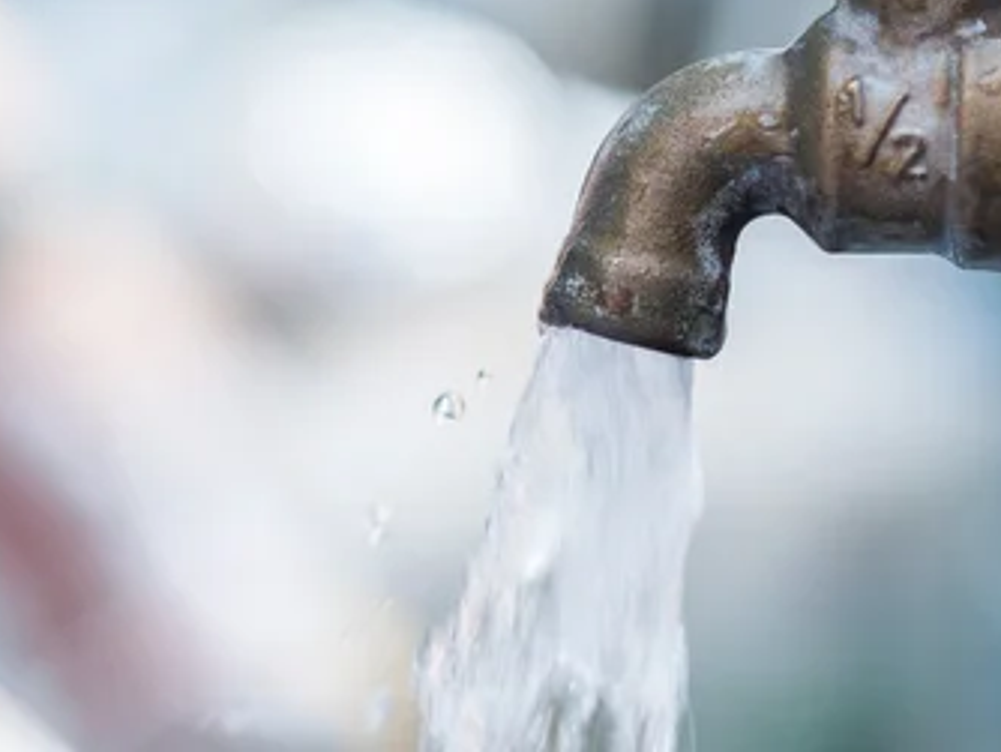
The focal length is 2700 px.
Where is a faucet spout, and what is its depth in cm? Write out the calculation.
Pixel: (675, 205)
Endpoints: (603, 334), (765, 52)
Apparent size = sqrt((765 - 603)**2 + (334 - 52)**2) = 325 px
Physical size ~ 3.3 cm
Depth = focal length * physical size / apparent size = 2700 * 3.3 / 325 = 27.4 cm
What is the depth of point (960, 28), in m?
0.27
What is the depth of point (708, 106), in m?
0.27
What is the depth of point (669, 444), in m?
0.31
